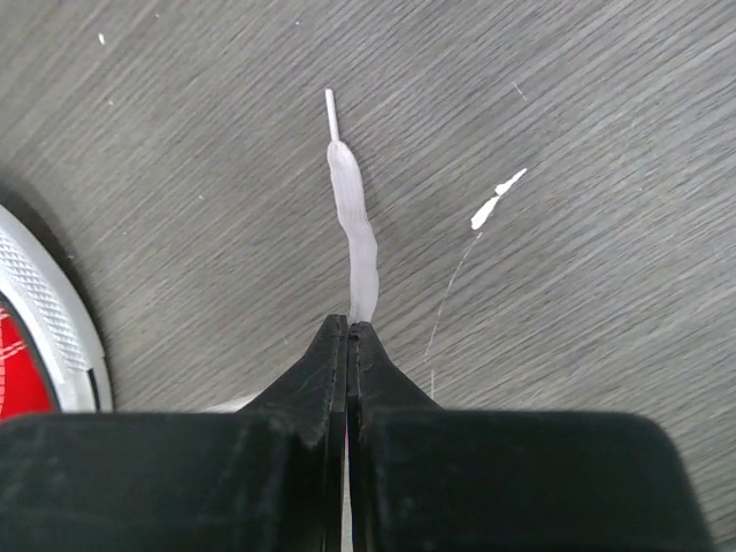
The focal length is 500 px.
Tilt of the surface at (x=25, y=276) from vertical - 16 deg
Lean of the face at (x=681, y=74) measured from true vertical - 90 deg
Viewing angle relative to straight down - 16 deg
